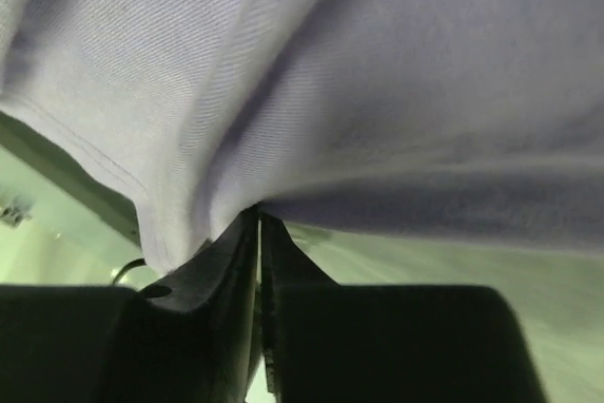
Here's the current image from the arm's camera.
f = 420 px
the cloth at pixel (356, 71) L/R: right
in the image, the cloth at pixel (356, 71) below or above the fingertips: above
